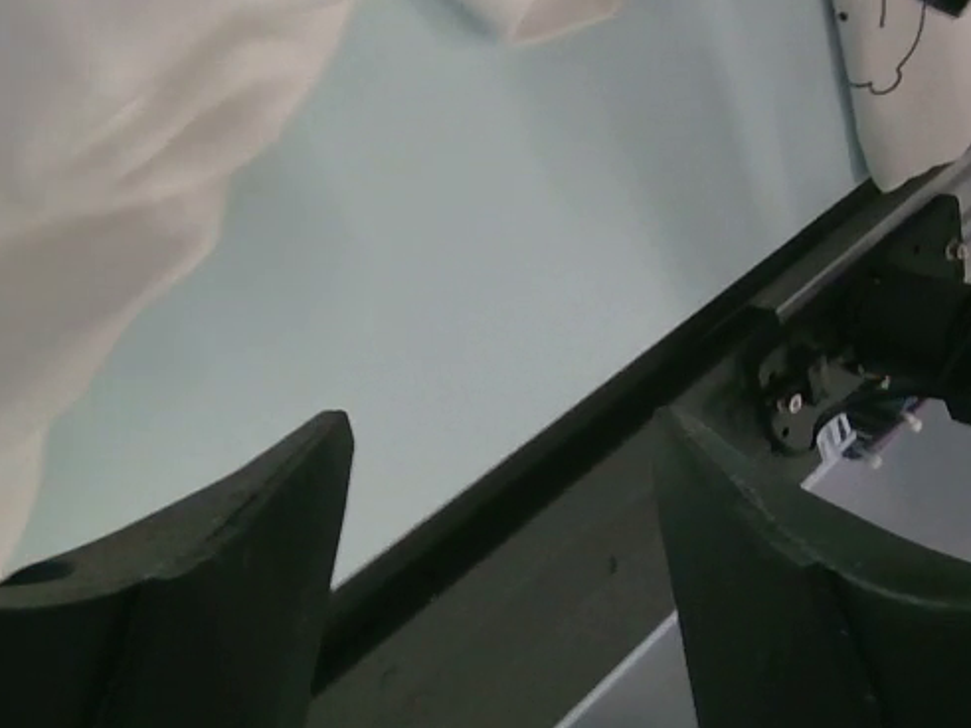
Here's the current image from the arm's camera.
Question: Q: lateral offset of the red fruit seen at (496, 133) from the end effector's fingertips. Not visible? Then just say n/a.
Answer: n/a

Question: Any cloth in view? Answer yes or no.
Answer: Yes

